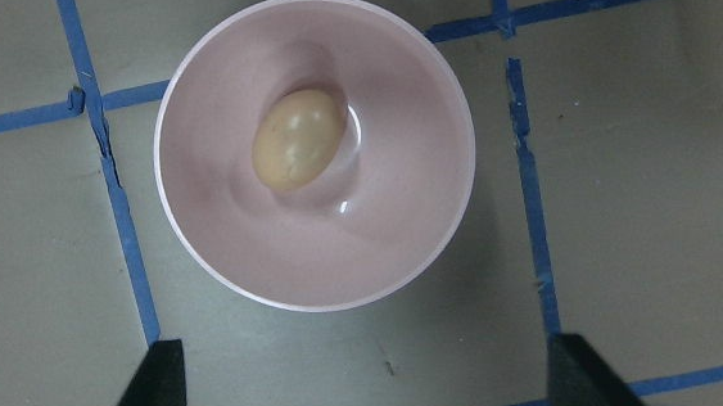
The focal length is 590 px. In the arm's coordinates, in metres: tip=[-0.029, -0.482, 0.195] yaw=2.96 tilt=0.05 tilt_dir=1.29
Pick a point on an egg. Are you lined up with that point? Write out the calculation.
Egg: pixel (296, 143)
Going straight down, the gripper lands at: (339, 190)
Gap right in the image ≈ -0.023 m
Gap up in the image ≈ 0.033 m
Image right, in the arm's axes = (cos(yaw), sin(yaw)) = (cos(2.96), sin(2.96)) = (-0.984, 0.181)
Image up, in the arm's axes = (-sin(yaw), cos(yaw)) = (-0.181, -0.984)
Move = gap right * image right + gap up * image up = -0.023 * (-0.984, 0.181) + 0.033 * (-0.181, -0.984) = (0.017, -0.037) m
Goal = tip + move = (-0.029, -0.482) + (0.017, -0.037) = (-0.012, -0.519) m
Distance to move = sqrt(0.017^2 + (-0.037)^2) = 0.041 m
Lined up (within 0.02 m)? 0.041 >= 0.02, so no
